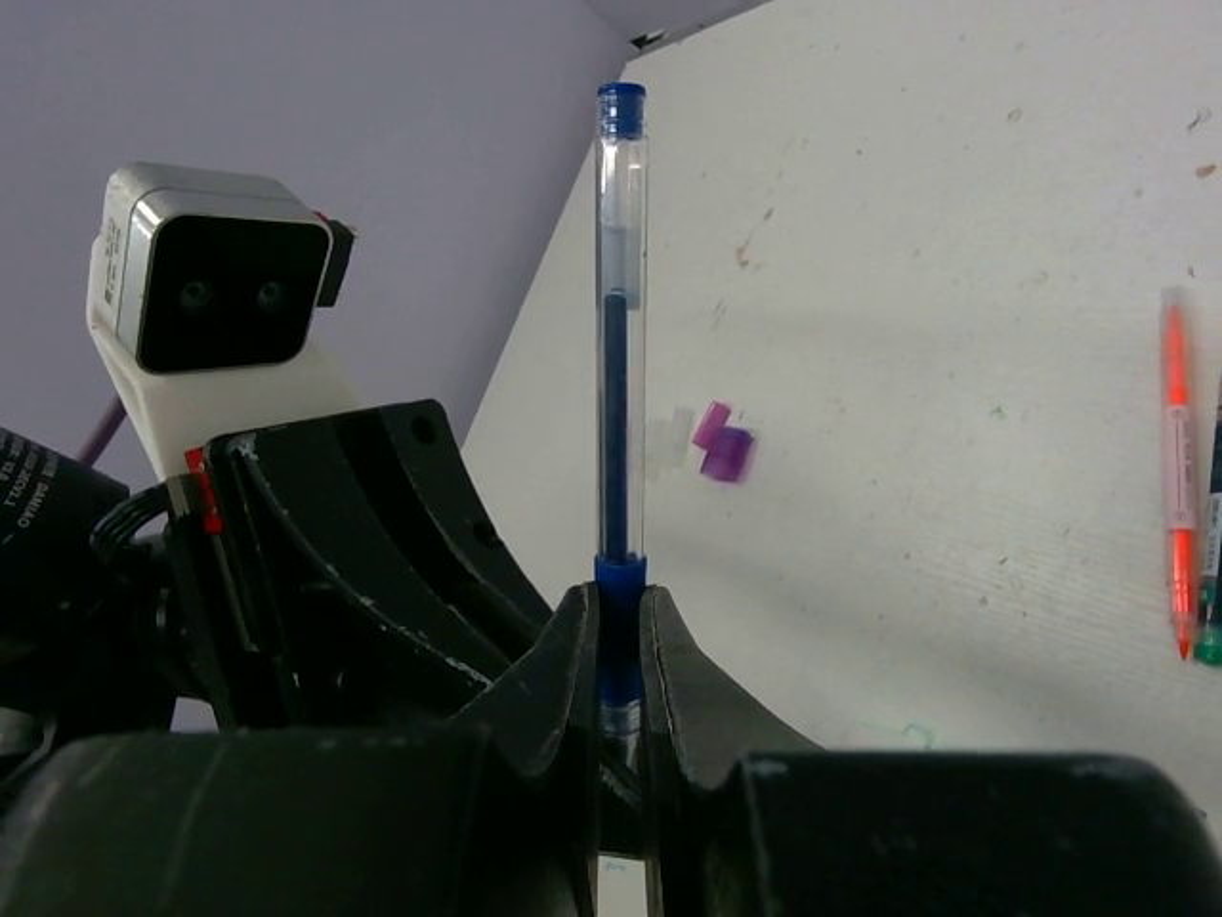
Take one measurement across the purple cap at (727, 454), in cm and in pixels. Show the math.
Physical size: about 3.3 cm
Opposite edges: (718, 481), (736, 428)
Apparent size = sqrt((736 - 718)^2 + (481 - 428)^2) = 56 px
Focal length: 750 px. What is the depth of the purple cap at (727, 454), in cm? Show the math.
Distance from the camera = focal length * physical size / apparent size = 750 * 3.3 / 56 = 44.2 cm
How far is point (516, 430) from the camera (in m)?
0.683
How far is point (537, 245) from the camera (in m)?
0.791
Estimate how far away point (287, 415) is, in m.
0.192
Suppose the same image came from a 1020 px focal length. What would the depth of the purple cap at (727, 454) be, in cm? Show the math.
Distance from the camera = focal length * physical size / apparent size = 1020 * 3.3 / 56 = 60.1 cm
